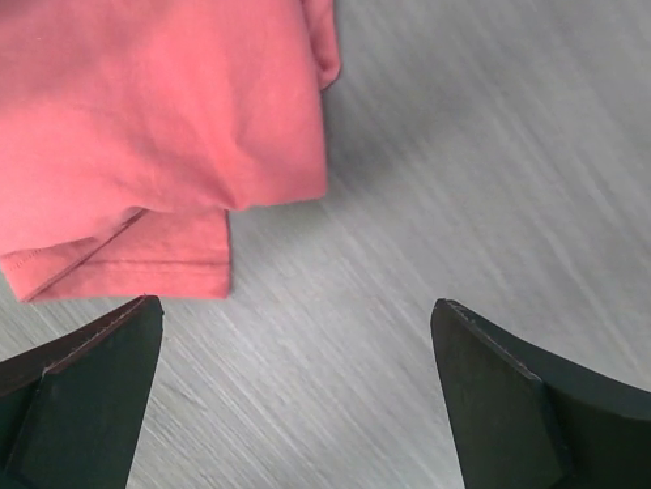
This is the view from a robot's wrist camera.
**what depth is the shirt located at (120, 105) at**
0.227 m

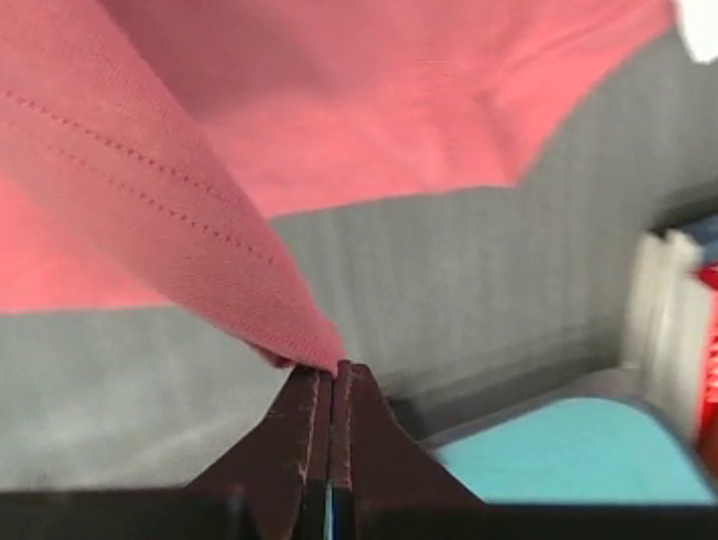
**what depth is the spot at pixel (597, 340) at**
0.353 m

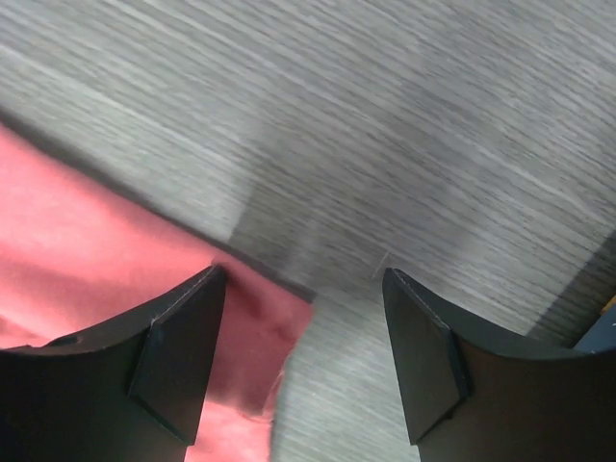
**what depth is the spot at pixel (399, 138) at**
0.139 m

